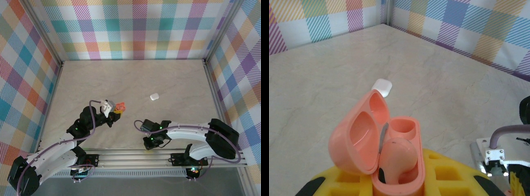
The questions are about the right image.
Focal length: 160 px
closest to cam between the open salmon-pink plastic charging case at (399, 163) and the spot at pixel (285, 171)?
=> The open salmon-pink plastic charging case at (399, 163)
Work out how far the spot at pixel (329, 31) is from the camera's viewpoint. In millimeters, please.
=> 625 mm
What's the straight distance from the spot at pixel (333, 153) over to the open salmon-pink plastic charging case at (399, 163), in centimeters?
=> 2.4 cm
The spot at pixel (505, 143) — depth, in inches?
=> 8.9 in
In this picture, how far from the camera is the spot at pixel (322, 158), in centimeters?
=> 27.3 cm
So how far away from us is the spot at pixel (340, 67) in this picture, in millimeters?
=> 481 mm
